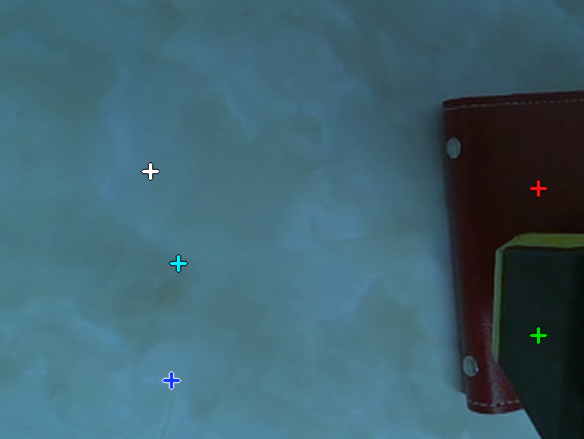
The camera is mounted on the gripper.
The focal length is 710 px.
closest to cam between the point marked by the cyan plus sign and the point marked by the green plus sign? the point marked by the green plus sign
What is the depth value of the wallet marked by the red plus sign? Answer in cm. 22.9 cm
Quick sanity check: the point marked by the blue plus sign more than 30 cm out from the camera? no
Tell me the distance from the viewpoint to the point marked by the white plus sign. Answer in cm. 21.3 cm
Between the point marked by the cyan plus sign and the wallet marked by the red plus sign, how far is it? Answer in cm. 11.9 cm
